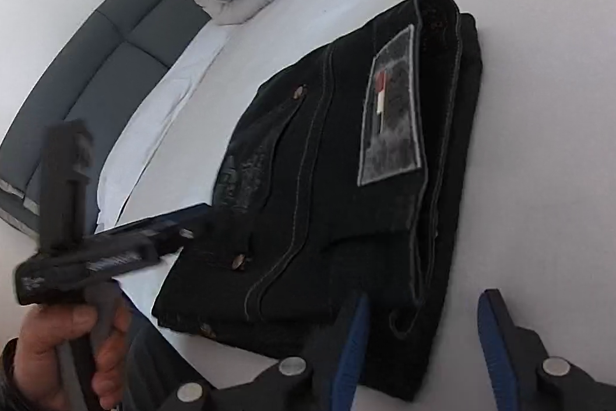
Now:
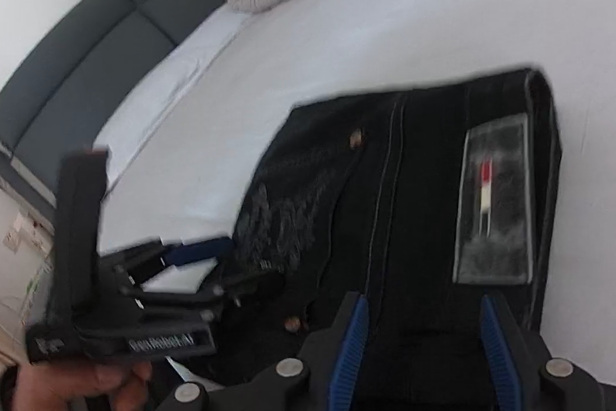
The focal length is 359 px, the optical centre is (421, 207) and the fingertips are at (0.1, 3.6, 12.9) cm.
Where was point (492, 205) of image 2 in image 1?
[384, 107]
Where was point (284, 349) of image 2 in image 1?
[232, 287]
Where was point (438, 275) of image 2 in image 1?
[349, 187]
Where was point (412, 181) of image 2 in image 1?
[336, 111]
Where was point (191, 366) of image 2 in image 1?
[162, 317]
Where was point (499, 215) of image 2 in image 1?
[389, 113]
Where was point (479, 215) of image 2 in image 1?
[375, 120]
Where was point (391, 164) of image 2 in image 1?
[322, 105]
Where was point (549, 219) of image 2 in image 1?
[456, 119]
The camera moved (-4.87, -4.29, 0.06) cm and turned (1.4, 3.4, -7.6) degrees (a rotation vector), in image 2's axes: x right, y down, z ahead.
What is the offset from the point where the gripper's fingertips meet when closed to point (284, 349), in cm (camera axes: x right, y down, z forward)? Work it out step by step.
Match in image 1: (232, 287)
Lens distortion: too large to triangulate
Depth ≈ 17.9 cm
Right of the camera ≈ -7.7 cm
Down from the camera ≈ 7.9 cm
Offset = (right, down, depth) − fingertips = (-7.7, 7.9, 17.9) − (0.1, 3.6, 12.9) = (-7.8, 4.3, 5.0) cm
Between the fingers? no
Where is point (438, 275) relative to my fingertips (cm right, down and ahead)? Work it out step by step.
Match in image 1: (349, 187)
Lens distortion: small
Corrected for the turn = (349, 187) rotated by (-1.4, -3.4, 7.6) degrees = (329, 185)
Disparity in x = 329 − 438 = -109 px
Pixels from centre = 329 − 421 = -92 px
Depth = (focal length × move right − pixels from centre × move ahead) ÷ disparity = (359 × (-4.87) − (-92) × 0.06) ÷ (-109) = (-1748.33 − (-5.52)) ÷ (-109) = -1742.81 ÷ (-109) = 16.0 cm
Right of the camera = (x − centre x) × depth ÷ focal length = (438 − 421) × 16.0 ÷ 359 = 0.8 cm
Down from the camera = (y − centre y) × depth ÷ focal length = (275 − 207) × 16.0 ÷ 359 = 3.0 cm
Offset = (right, down, depth) − fingertips = (0.8, 3.0, 16.0) − (0.1, 3.6, 12.9) = (0.7, -0.6, 3.1) cm
Between the fingers? no
